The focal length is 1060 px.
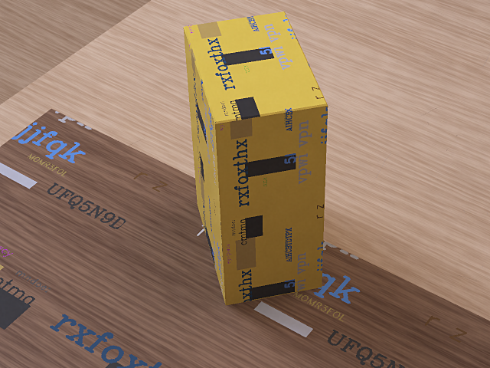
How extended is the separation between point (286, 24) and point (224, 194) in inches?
4.33

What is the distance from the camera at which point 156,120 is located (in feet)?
2.62

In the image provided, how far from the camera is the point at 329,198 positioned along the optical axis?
28.81 inches

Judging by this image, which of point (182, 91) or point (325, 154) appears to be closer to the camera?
point (325, 154)

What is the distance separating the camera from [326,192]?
736 millimetres

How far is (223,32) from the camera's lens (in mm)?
622

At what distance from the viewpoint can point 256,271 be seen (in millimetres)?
646

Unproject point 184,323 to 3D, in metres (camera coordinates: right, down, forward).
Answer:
(-0.037, 0.086, 0.652)

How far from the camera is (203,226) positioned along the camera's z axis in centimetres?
71.4

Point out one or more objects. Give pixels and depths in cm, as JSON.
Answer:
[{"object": "box", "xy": [258, 155], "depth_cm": 58.3}]

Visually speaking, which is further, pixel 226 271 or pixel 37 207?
pixel 37 207

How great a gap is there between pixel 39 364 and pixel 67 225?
118 mm

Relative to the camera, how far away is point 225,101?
574 mm

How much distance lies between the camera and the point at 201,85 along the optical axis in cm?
59.0

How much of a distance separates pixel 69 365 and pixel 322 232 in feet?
0.56

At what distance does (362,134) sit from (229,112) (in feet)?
0.77

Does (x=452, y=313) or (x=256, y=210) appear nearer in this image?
(x=256, y=210)

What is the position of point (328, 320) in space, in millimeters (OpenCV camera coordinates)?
(51, 84, 651)
